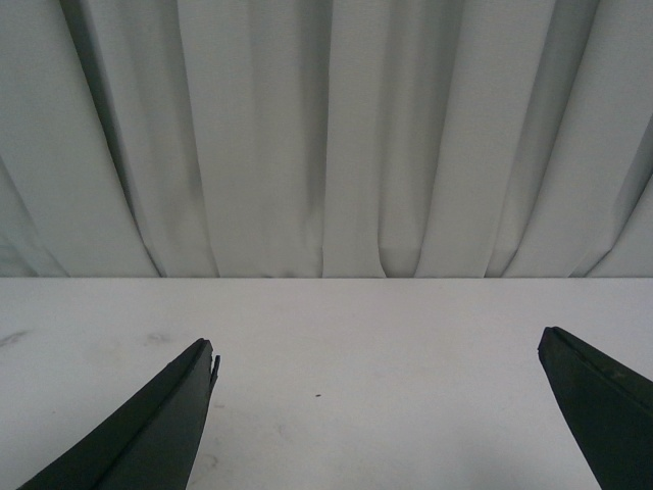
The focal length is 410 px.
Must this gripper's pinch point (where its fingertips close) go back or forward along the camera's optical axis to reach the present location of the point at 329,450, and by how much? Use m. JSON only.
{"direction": "forward", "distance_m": 0.246}

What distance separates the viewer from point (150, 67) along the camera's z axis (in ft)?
1.313

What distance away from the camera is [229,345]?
18.13 inches

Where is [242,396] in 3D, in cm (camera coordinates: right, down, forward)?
(-8.3, 14.4, 39.9)

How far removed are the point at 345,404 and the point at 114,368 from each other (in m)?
0.250

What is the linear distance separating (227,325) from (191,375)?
1.371 ft

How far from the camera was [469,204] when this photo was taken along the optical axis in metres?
0.465

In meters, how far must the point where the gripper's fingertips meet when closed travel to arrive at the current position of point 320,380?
0.335

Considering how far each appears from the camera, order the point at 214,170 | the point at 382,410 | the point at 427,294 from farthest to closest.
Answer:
the point at 427,294, the point at 214,170, the point at 382,410

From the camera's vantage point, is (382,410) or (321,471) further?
(382,410)

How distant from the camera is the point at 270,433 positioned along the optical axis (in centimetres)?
36.2

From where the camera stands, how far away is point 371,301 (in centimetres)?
52.8

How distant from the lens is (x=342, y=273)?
559mm

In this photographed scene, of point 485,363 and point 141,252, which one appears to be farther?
point 141,252

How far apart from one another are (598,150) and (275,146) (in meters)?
0.338

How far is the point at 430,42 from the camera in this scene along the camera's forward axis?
0.390 metres

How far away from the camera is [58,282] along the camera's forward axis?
1.879ft

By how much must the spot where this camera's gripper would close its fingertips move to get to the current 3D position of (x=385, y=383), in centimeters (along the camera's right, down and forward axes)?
(5.1, 11.3, 31.1)

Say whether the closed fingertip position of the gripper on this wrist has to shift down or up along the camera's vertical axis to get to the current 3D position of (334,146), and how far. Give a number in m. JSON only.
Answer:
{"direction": "up", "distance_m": 0.131}

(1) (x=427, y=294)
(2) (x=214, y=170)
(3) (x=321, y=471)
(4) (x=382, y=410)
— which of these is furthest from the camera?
(1) (x=427, y=294)

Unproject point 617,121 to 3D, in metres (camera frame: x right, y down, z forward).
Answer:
(0.287, -0.126, 0.397)

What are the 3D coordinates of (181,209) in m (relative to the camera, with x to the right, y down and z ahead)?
(-0.181, -0.050, 0.505)

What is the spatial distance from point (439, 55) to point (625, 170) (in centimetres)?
23.6

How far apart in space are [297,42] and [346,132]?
0.096m

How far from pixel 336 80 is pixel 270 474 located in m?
0.353

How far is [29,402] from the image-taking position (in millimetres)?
395

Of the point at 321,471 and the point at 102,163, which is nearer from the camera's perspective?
the point at 321,471
